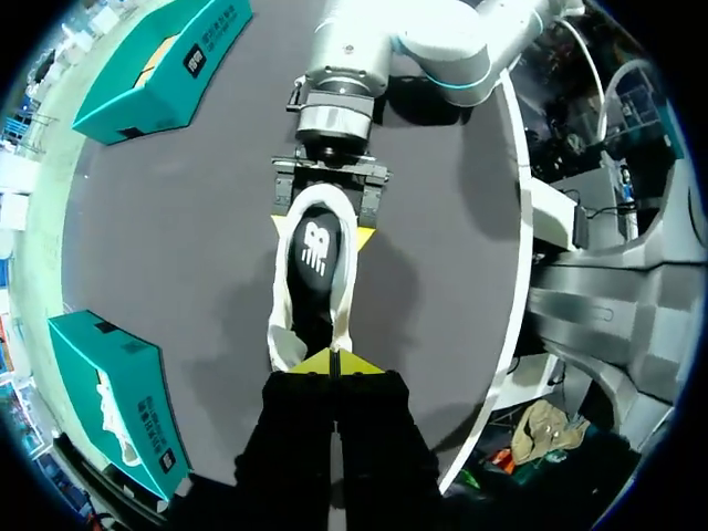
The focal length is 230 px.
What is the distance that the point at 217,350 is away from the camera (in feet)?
1.016

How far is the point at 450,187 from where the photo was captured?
0.323 meters

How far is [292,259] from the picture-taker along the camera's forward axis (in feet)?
0.882

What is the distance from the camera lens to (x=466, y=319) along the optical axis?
1.085 feet

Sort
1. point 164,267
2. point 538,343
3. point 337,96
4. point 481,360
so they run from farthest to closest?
point 538,343
point 481,360
point 164,267
point 337,96

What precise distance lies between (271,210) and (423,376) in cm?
34.0

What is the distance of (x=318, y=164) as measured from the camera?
0.792 feet

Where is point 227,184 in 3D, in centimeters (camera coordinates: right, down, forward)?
(-17.7, -12.0, 30.2)

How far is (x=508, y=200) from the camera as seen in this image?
1.086ft

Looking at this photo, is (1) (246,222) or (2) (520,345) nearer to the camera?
(1) (246,222)

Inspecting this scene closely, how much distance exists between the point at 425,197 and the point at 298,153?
0.190 metres

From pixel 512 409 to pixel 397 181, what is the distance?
1639 millimetres

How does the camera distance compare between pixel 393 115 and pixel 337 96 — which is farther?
pixel 393 115

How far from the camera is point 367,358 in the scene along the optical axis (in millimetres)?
323

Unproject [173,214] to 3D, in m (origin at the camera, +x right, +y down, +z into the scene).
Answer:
(-0.281, -0.083, 0.298)

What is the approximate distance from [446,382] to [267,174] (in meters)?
0.432

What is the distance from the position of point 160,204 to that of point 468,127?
550 mm

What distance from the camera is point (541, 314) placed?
494 mm

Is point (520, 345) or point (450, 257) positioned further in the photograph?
point (520, 345)

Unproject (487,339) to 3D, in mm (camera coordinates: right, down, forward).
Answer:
(242, 127, 335)

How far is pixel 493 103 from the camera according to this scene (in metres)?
0.325

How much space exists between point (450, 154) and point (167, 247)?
1.586ft

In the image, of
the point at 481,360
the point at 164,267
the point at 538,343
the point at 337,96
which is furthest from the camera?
the point at 538,343
